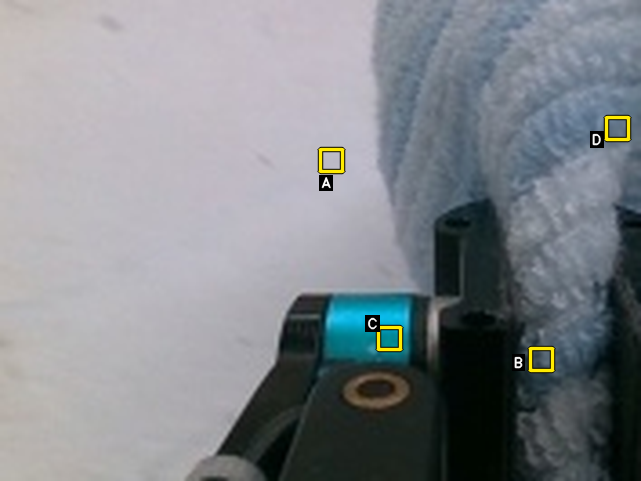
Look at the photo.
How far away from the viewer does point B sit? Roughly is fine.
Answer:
8 centimeters
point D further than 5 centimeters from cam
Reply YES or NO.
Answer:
YES
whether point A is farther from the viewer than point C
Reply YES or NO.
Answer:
YES
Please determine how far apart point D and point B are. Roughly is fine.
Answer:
3 centimeters
